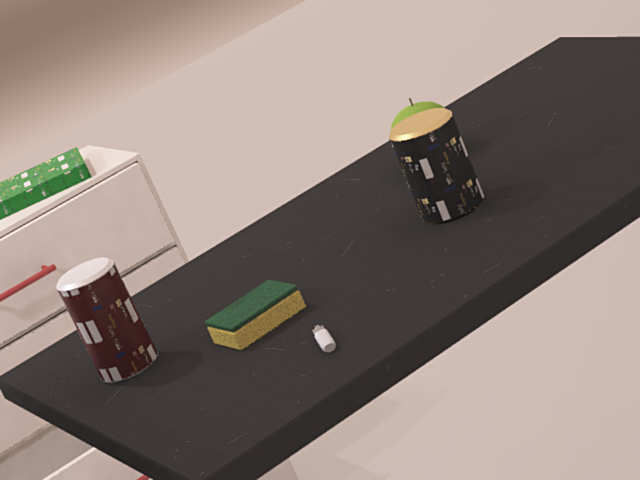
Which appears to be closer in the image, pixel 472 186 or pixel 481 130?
pixel 472 186

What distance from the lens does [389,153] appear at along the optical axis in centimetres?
208.9

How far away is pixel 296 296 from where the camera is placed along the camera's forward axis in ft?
5.616

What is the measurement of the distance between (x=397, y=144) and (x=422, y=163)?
3.4cm

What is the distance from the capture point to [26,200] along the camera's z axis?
2780mm

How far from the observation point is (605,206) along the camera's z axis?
1.652 metres

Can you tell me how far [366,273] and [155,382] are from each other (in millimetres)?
252

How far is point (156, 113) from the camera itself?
20.070 ft

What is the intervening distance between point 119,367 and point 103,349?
26 millimetres

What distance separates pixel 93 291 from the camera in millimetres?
1692

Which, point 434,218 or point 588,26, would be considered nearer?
point 434,218

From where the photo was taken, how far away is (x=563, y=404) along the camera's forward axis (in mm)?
2870

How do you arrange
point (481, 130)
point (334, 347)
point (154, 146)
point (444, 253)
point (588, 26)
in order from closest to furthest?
1. point (334, 347)
2. point (444, 253)
3. point (481, 130)
4. point (588, 26)
5. point (154, 146)

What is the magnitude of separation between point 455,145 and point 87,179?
117.0 centimetres

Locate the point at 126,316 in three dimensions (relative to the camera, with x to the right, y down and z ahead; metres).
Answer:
(-0.204, 0.080, 1.715)

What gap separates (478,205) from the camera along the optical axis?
178.8cm

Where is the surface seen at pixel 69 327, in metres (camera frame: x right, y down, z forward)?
(-0.427, 0.149, 2.778)
